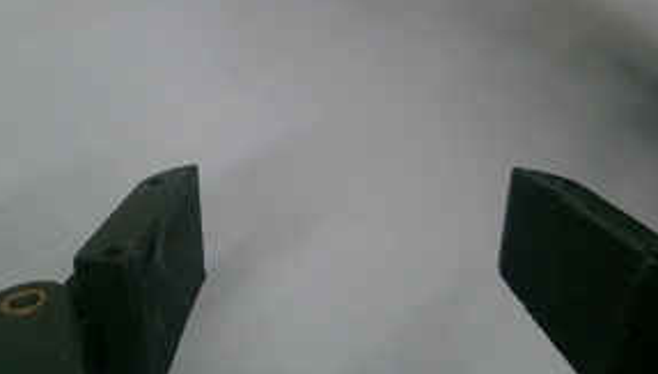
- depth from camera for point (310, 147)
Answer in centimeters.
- 17.5cm
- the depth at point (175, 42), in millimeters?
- 168mm
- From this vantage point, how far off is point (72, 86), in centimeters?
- 14.6cm
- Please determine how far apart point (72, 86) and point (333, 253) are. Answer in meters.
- 0.095m
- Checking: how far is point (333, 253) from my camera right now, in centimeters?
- 16.1cm
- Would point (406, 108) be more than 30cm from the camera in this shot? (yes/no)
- No
